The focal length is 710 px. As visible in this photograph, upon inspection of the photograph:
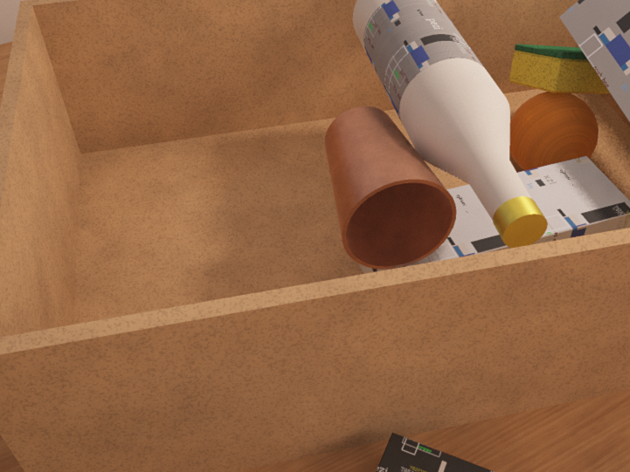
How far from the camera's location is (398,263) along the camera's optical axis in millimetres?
534

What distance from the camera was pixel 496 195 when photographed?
46.2cm

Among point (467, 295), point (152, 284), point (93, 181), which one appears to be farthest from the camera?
point (93, 181)

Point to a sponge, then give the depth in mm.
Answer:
(555, 70), 647 mm

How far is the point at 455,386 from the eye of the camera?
0.478 m

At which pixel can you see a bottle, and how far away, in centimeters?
(446, 99), 50.5 centimeters

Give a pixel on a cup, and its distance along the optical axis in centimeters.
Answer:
(392, 211), 56.6 centimeters

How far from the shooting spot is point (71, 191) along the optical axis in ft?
2.188

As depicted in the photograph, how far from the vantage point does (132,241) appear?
655 mm

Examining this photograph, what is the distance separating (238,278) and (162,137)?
0.719 feet

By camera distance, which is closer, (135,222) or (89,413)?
(89,413)

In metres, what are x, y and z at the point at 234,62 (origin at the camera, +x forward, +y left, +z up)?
(0.712, 0.080, 0.174)

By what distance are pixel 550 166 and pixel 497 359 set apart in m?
0.224

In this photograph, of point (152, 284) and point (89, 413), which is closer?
point (89, 413)

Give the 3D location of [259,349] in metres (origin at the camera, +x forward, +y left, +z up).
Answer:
(0.404, 0.031, -0.065)

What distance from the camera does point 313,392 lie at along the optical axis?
446mm

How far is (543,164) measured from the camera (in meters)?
0.663

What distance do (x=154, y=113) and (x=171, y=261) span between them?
18.2 centimetres

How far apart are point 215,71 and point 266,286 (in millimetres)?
240

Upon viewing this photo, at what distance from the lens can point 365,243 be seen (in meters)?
0.540
